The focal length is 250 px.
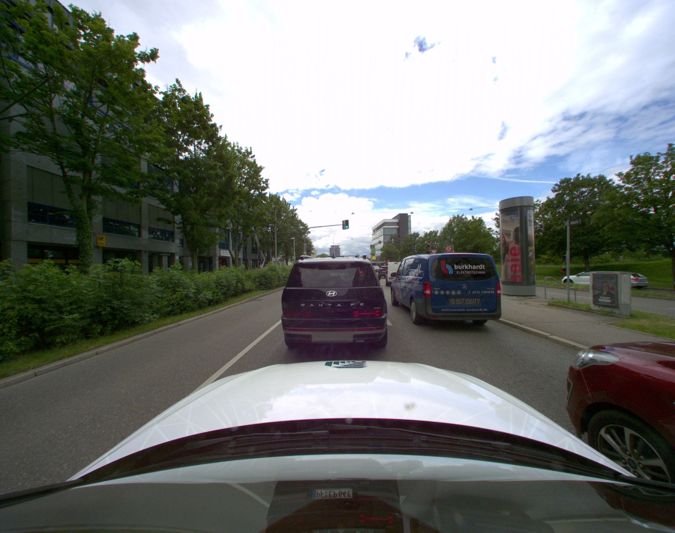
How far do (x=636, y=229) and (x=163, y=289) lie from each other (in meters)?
35.2

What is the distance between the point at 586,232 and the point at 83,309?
42.1 metres

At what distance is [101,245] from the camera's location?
15793 mm

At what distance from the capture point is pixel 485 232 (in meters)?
41.8

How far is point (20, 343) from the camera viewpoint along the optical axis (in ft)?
14.1

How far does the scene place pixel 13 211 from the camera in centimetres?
1183

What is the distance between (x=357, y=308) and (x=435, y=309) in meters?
2.64

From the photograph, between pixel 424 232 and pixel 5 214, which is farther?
pixel 424 232

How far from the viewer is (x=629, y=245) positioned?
27.9 meters

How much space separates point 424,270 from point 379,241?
41710mm

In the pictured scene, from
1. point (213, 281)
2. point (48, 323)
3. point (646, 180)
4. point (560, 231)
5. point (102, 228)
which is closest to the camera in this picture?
point (48, 323)

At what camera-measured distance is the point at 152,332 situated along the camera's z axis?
6.35m

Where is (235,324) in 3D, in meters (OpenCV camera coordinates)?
(-2.98, 1.66, 7.06)

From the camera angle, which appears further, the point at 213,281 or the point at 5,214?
the point at 5,214

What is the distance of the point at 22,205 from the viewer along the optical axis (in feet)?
39.8

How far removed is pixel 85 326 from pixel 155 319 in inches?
50.3

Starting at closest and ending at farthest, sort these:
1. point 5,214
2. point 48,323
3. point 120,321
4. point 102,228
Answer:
point 48,323, point 120,321, point 5,214, point 102,228

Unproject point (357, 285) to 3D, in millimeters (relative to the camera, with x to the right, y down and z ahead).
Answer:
(239, 325, 3968)

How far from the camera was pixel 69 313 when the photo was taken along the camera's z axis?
5.04 m

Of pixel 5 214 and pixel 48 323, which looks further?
pixel 5 214

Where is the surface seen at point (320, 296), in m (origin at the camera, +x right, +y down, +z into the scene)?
(-0.34, 0.48, 3.89)

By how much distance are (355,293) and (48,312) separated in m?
5.82

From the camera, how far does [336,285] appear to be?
13.1 feet
